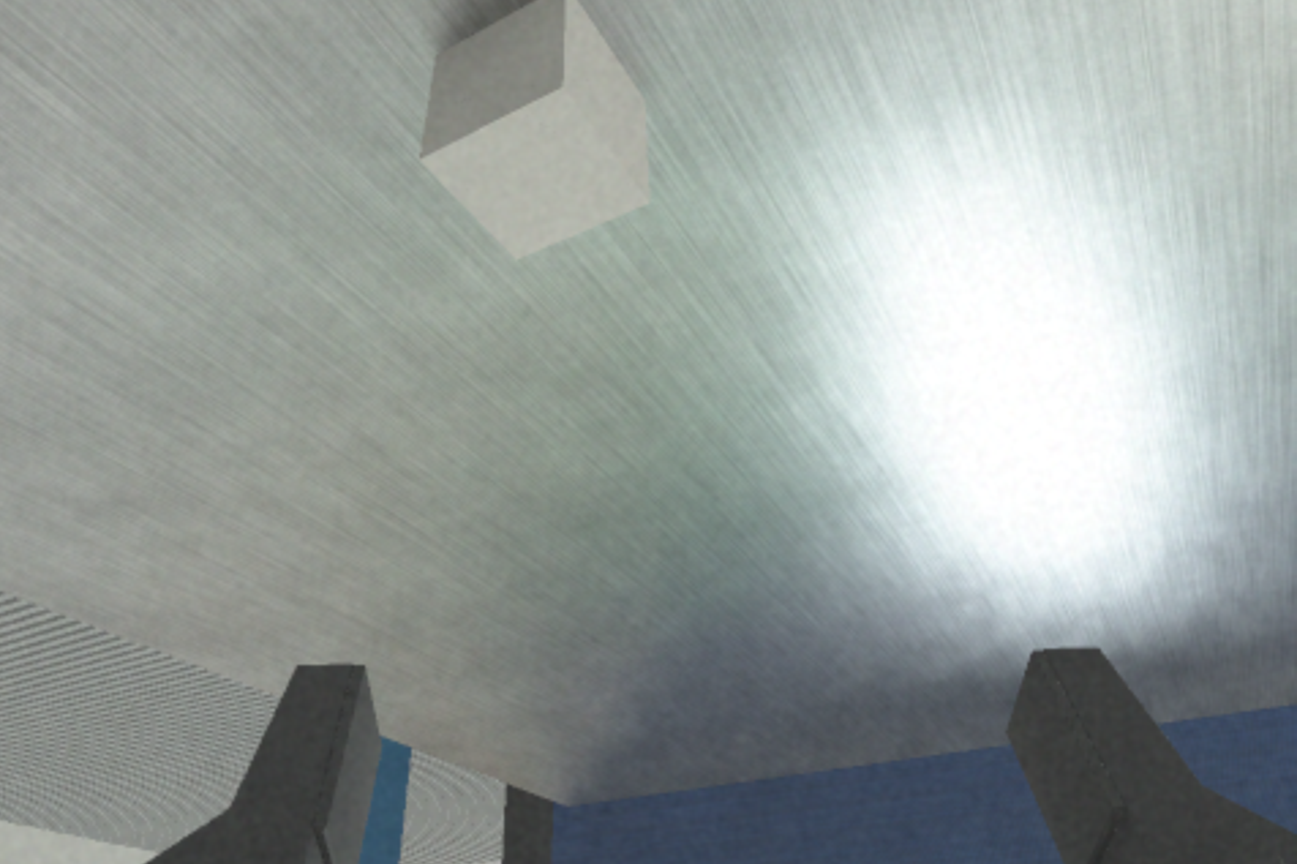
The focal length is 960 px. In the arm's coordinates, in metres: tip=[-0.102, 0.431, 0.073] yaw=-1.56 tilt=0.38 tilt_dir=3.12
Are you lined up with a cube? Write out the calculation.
Cube: pixel (538, 126)
Where the gripper would land: (652, 12)
Gap right in the image ≈ -0.020 m
Gap up in the image ≈ -0.002 m
Image right, in the arm's axes = (cos(yaw), sin(yaw)) = (cos(-1.56), sin(-1.56)) = (0.011, -1.000)
Image up, in the arm's axes = (-sin(yaw), cos(yaw)) = (1.000, 0.011)
Move = gap right · image right + gap up · image up = -0.020 · (0.011, -1.000) + (-0.002) · (1.000, 0.011) = (-0.002, 0.020) m
Target = tip + move = (-0.102, 0.431) + (-0.002, 0.020) = (-0.104, 0.451) m
Length of the move = √((-0.002)² + 0.020²) = 0.02010 m
Lined up (within 0.02 m)? 0.02010 ≥ 0.02, so no
